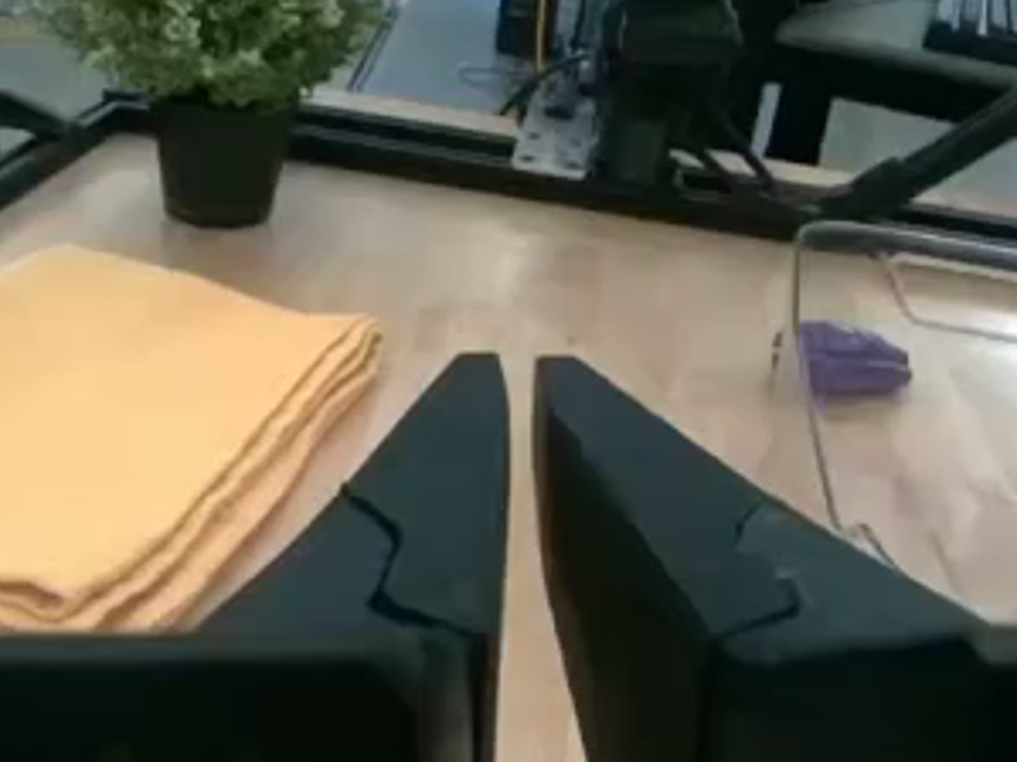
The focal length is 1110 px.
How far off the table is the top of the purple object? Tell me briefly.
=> It reaches 1.0 inches.
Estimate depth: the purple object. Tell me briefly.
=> I'd say 21.1 inches.
